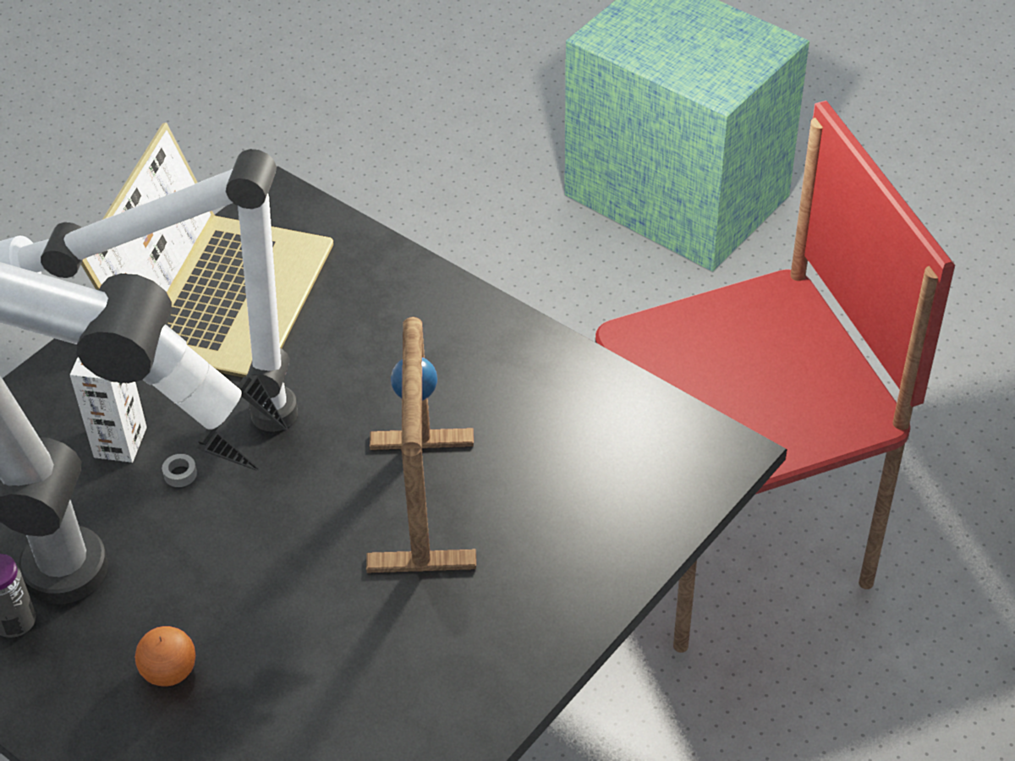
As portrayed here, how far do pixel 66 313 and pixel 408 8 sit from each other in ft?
8.392

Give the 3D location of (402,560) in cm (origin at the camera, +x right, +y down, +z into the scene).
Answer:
(-15.4, 26.3, 268.7)

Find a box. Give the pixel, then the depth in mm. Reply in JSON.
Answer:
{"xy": [109, 414], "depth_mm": 2755}

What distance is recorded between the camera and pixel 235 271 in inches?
121.77

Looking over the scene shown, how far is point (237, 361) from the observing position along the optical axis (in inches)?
116.39

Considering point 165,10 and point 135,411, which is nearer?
point 135,411

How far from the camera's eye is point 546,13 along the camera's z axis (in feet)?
15.150

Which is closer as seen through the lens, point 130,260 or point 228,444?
point 228,444

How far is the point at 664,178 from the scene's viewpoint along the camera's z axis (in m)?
3.906

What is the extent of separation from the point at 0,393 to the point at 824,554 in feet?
5.559

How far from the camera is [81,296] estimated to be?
7.426ft

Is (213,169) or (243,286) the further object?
(213,169)

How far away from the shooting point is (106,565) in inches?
106.00

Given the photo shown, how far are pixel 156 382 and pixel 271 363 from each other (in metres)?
0.476

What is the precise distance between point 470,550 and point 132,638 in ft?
1.642

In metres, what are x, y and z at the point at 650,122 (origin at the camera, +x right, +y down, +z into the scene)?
(0.298, -0.537, 3.824)

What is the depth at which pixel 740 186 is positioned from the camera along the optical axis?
389.2 centimetres

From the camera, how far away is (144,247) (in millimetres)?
2993
